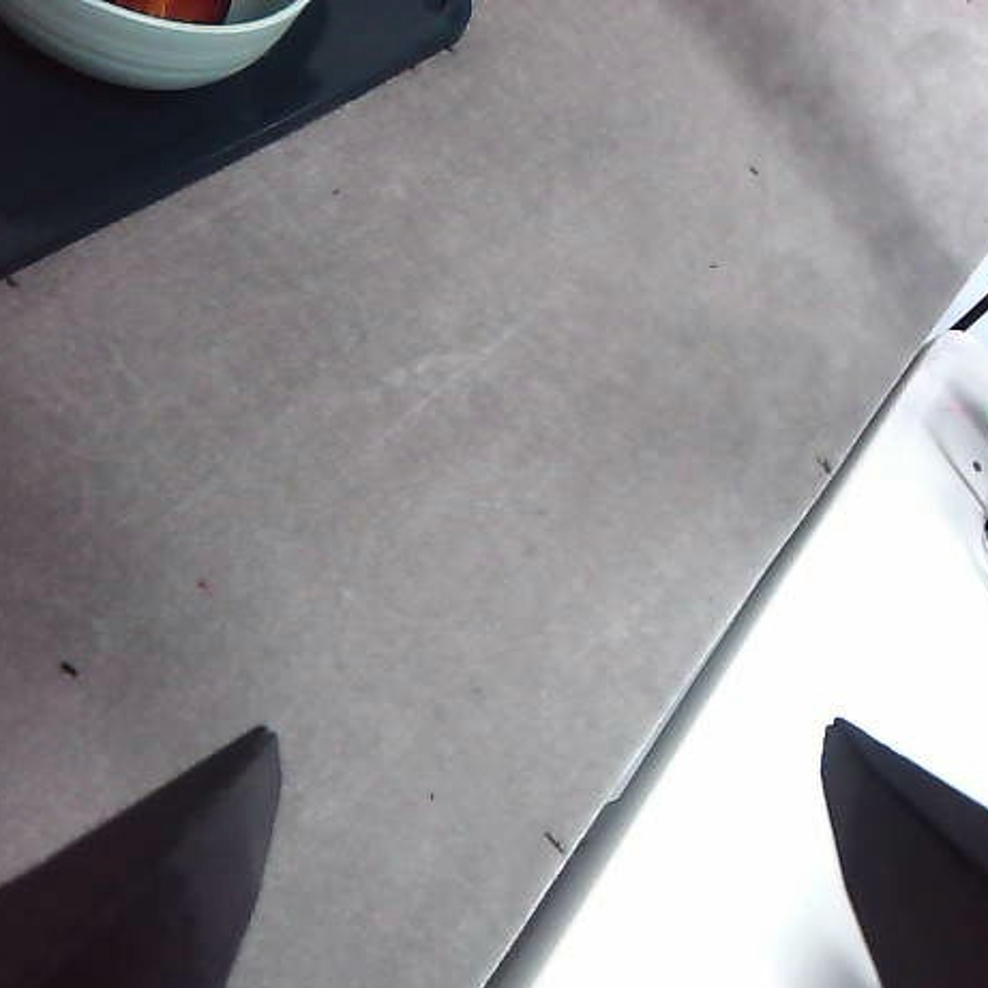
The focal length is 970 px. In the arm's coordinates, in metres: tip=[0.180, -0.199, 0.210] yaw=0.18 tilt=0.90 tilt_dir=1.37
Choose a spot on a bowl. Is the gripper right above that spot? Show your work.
Bowl: at (140, 33)
Spot straight below the gripper: (282, 889)
Offset right in the image: about -0.080 m
Offset up in the image: about 0.225 m
Image right, in the arm's axes = (cos(yaw), sin(yaw)) = (cos(0.18), sin(0.18)) = (0.984, 0.179)
Image up, in the arm's axes = (-sin(yaw), cos(yaw)) = (-0.179, 0.984)
Move = offset right * image right + offset up * image up = -0.080 * (0.984, 0.179) + 0.225 * (-0.179, 0.984) = (-0.119, 0.207) m
Target = tip + move = (0.180, -0.199) + (-0.119, 0.207) = (0.061, 0.008) m
Distance to move = sqrt((-0.119)^2 + 0.207^2) = 0.239 m
Lined up (within 0.02 m)? 0.239 >= 0.02, so no
